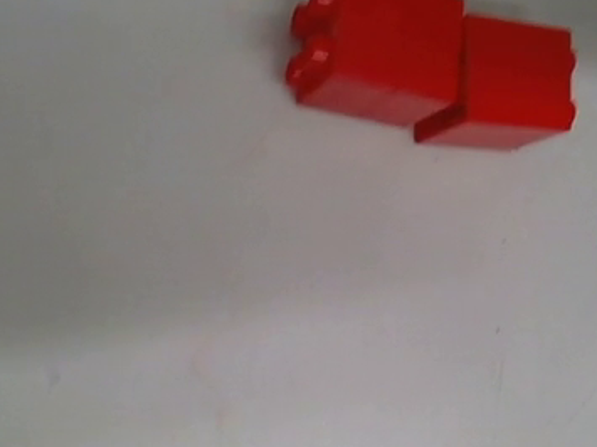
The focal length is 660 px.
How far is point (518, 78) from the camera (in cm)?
19.7
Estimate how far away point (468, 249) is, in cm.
22.9
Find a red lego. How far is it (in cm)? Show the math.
Position in the image: (380, 56)
Edges: (292, 26), (459, 65)
Span in pixels = sqrt((459 - 292)^2 + (65 - 26)^2) = 171 px
Physical span: about 5.1 cm
Distance = focal length * physical span / span in pixels = 660 * 5.1 / 171 = 19.7 cm
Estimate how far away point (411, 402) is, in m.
0.222
